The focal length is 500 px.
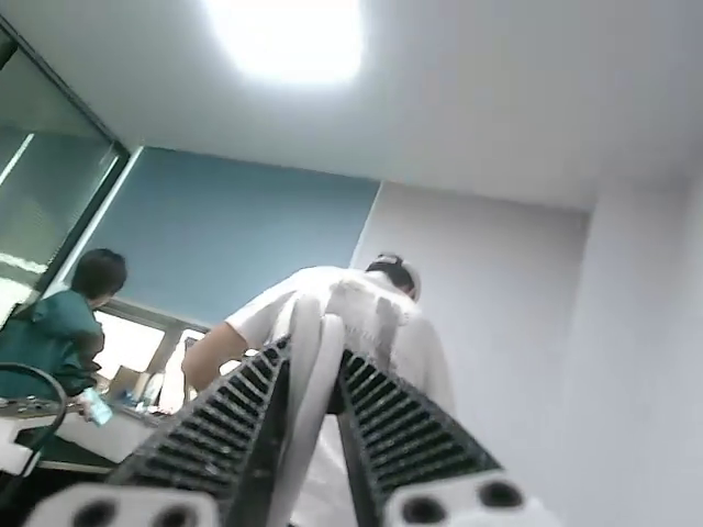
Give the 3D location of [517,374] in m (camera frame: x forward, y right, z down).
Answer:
(1.937, 0.674, 0.450)

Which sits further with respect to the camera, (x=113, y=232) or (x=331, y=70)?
(x=113, y=232)

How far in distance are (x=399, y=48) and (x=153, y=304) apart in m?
1.698

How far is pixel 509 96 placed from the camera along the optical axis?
177.3cm

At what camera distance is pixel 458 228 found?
235.3 cm

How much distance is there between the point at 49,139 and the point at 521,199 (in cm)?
248.7

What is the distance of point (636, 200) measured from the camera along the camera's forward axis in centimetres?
193.8

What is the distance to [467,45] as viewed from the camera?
1.636 metres

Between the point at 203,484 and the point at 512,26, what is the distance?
170.9cm

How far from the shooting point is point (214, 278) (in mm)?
2516

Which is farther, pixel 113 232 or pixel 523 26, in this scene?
pixel 113 232

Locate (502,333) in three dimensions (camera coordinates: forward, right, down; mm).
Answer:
(2037, 647, 303)

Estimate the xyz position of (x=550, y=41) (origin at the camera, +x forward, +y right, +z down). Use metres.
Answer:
(1.524, 0.630, -0.666)

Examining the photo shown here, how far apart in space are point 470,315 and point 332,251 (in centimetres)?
74.3

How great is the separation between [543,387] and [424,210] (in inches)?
38.88

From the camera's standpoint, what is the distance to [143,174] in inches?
119.58

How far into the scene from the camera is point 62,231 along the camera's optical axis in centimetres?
277.7

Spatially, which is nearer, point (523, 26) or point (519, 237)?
point (523, 26)

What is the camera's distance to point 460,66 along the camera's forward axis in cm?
172.2

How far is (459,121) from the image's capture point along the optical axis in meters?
1.970

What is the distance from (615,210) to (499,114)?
1.970 feet
